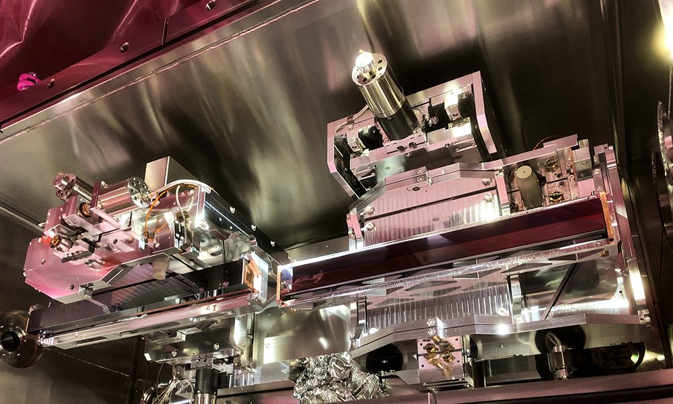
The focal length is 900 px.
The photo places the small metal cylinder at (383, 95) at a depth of 1.5 m.
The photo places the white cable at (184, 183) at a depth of 1.7 m.
